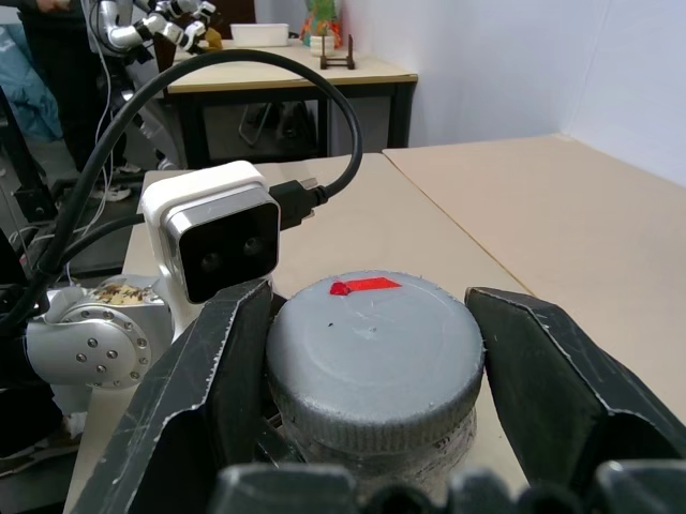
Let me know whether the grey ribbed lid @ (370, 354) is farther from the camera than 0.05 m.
Yes
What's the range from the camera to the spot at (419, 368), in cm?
Around 8.0 cm.
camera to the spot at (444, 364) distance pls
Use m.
The camera is 0.081 m from the spot at (444, 364).
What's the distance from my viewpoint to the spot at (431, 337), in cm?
It's roughly 8.7 cm from the lens.
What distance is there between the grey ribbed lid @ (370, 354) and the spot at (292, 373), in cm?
About 1.6 cm, straight-line.
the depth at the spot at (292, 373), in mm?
About 81 mm.
